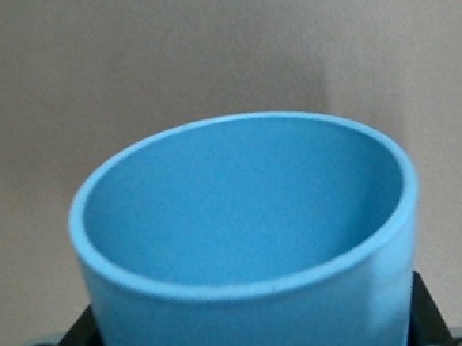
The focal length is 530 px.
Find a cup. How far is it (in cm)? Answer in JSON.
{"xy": [242, 242], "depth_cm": 15.8}
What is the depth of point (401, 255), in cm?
11.1
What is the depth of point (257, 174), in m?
0.155
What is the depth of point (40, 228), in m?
0.179
